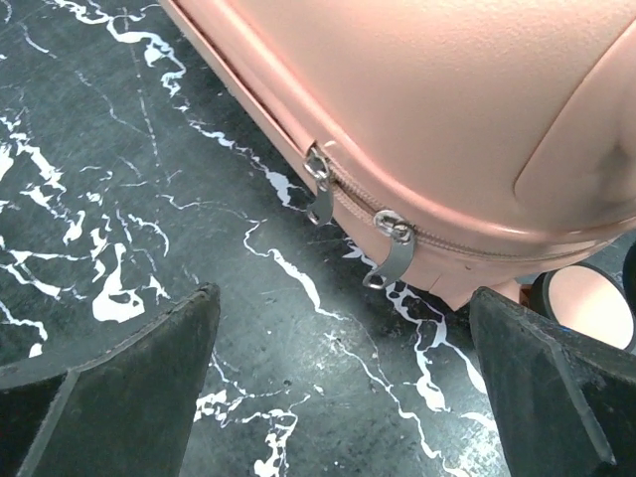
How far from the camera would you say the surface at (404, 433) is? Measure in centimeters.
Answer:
23 centimeters
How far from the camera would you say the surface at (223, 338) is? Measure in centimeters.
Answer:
26 centimeters
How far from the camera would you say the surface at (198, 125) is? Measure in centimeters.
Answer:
32 centimeters
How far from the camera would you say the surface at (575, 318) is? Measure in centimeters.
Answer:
20 centimeters
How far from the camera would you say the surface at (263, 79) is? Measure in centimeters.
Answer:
17 centimeters
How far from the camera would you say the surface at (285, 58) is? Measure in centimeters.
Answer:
15 centimeters
